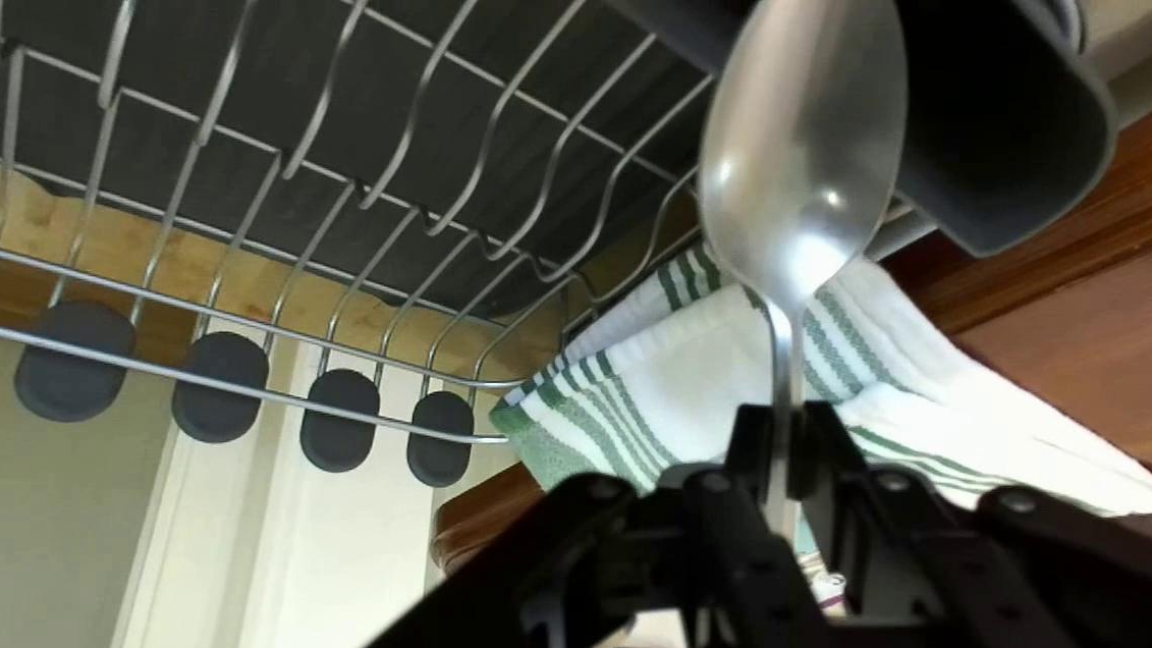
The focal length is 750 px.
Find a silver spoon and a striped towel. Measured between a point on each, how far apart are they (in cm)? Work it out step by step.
Silver spoon: pixel (803, 141), depth ~ 15.7 cm
Striped towel: pixel (621, 414), depth ~ 37.1 cm
Gap in the image plane ~ 8.2 cm
Depth gap = 37.1 - 15.7 = 21.4 cm
Total distance = sqrt(gap in the image plane**2 + depth gap**2) = sqrt(8.2**2 + 21.4**2) = 22.9 cm
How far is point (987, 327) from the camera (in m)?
0.274
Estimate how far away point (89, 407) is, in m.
0.346
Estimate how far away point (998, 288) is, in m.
0.263
